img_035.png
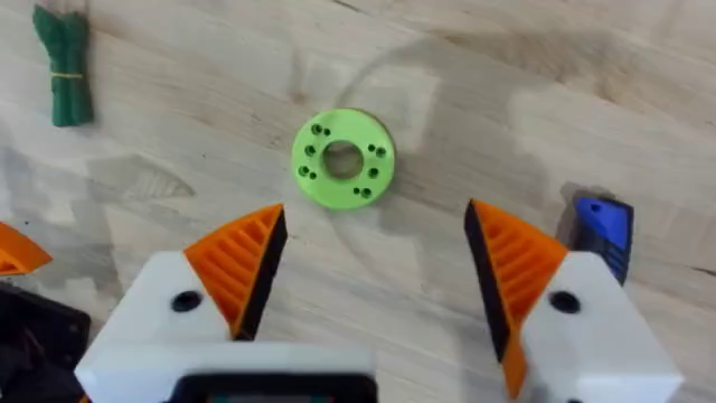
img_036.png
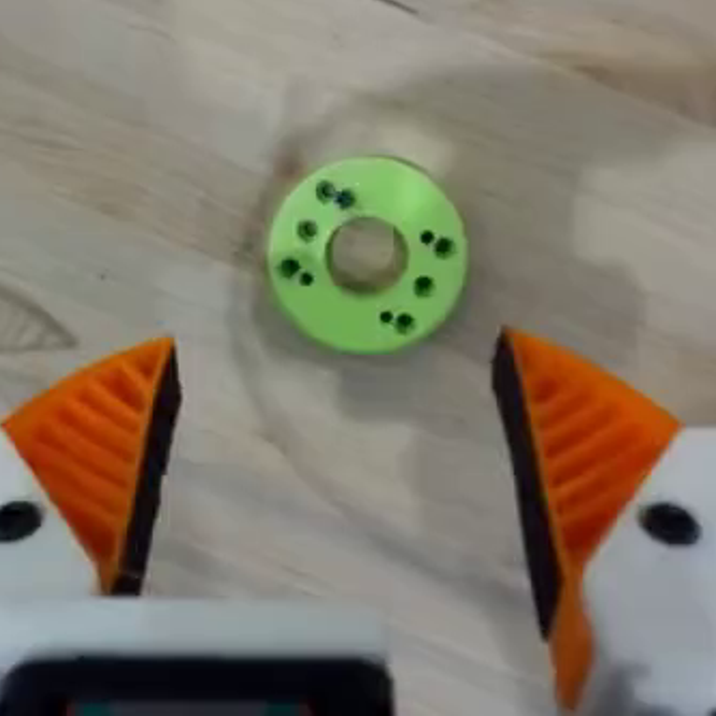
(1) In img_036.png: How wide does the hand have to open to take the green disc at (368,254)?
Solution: 89 millimetres
